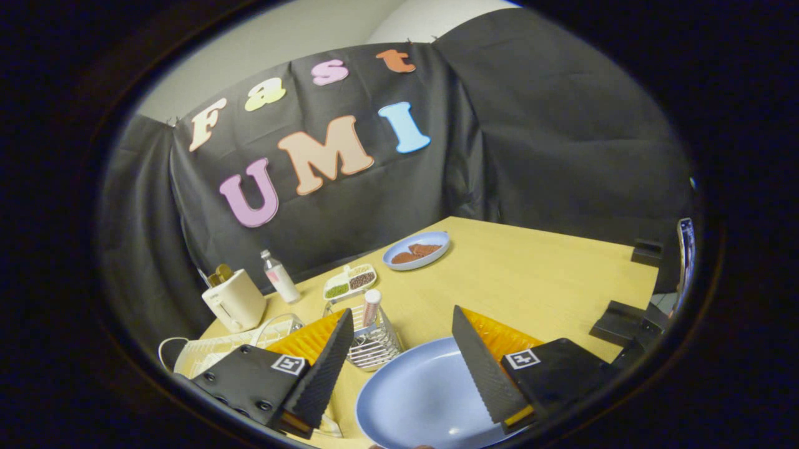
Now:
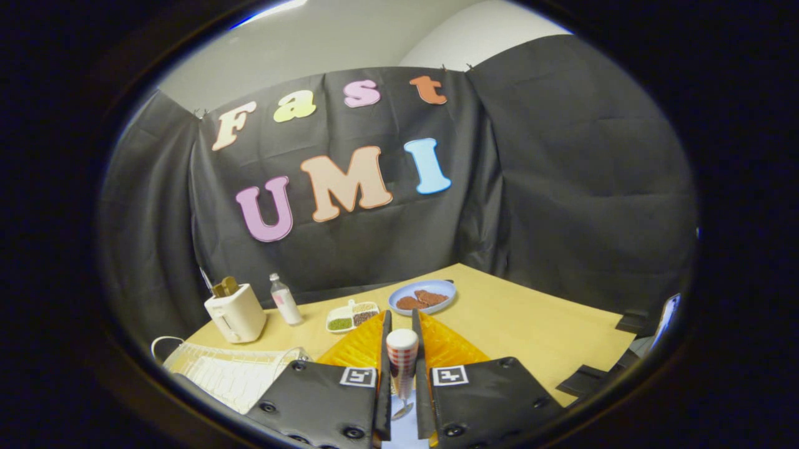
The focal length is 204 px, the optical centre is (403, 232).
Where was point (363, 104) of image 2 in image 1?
[332, 81]
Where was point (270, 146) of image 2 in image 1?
[245, 134]
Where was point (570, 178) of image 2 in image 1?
[549, 125]
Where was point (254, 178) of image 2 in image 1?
[234, 166]
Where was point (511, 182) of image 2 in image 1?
[491, 135]
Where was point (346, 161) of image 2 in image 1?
[322, 133]
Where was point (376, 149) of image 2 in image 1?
[350, 118]
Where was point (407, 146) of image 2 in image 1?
[381, 111]
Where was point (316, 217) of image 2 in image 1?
[300, 190]
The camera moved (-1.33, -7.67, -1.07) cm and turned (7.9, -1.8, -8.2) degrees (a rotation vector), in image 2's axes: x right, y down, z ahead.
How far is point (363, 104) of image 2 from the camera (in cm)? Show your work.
In image 1: (332, 81)
Lens distortion: too large to triangulate
Depth ~ 86.6 cm
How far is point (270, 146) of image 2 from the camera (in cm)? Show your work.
In image 1: (245, 134)
Lens distortion: too large to triangulate
Depth ~ 78.1 cm
